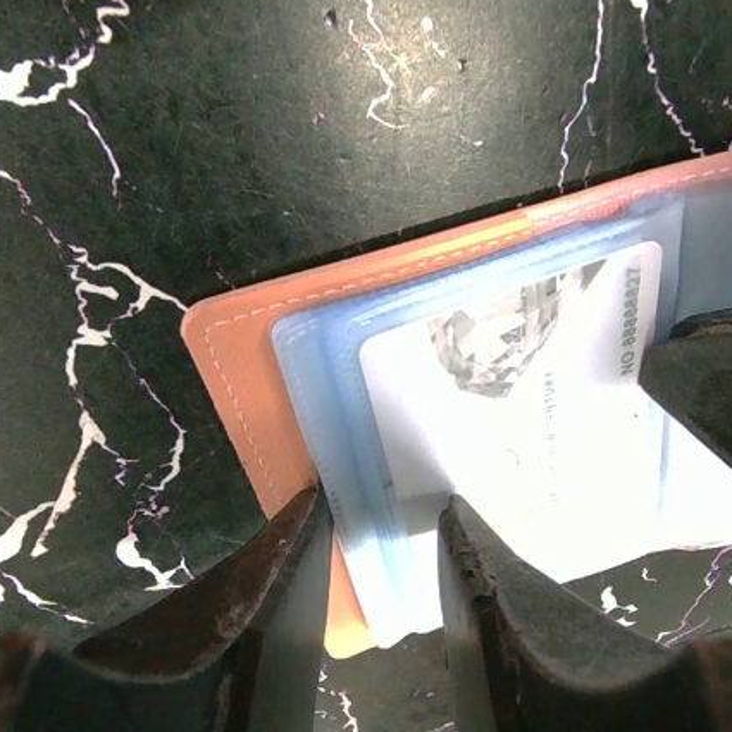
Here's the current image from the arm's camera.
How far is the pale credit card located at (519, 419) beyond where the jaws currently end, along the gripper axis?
0.6 centimeters.
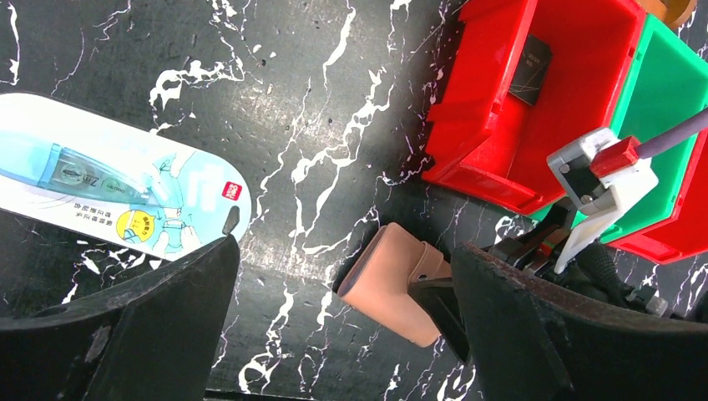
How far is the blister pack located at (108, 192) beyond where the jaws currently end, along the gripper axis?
6.5 centimeters.
